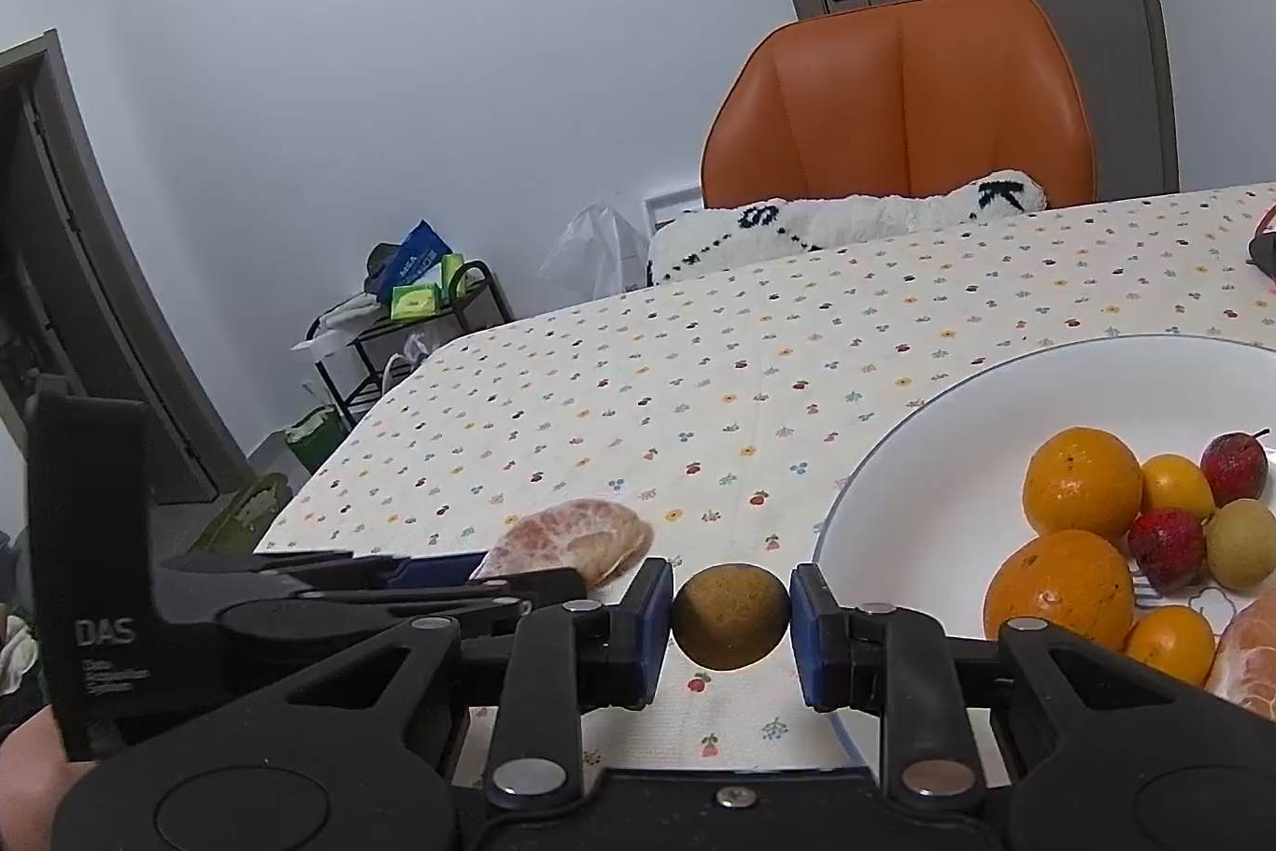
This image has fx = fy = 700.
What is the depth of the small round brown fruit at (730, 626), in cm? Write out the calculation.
Actual span ≈ 2.0 cm
Edges: (730, 564), (730, 669)
Apparent span = 669 - 564 = 105 px
Depth = focal length * actual span / apparent span = 700 * 2.0 / 105 = 13.3 cm
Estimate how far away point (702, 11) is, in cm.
144.5
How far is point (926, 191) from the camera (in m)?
0.751
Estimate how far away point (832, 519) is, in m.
0.200
